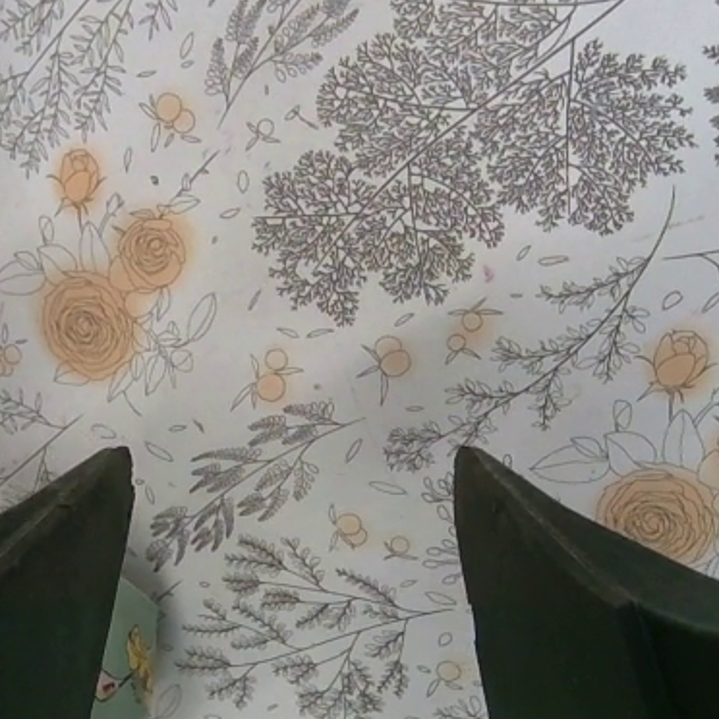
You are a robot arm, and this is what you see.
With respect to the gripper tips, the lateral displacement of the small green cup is 2.6 in to the left.
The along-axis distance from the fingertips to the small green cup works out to 0.4 in.
